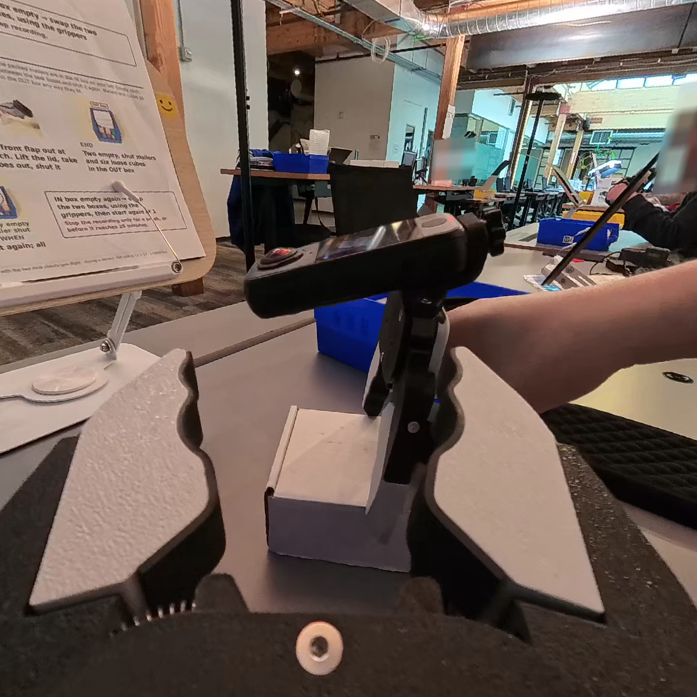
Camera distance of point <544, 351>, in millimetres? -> Somewhere near 212 mm.
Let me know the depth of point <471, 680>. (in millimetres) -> Maybe 45 mm.
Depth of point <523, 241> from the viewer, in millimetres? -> 1983 mm.
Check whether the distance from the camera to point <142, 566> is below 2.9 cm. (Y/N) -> N
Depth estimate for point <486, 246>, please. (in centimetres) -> 19.4 cm from the camera.
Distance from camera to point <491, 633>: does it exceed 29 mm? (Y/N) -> Y
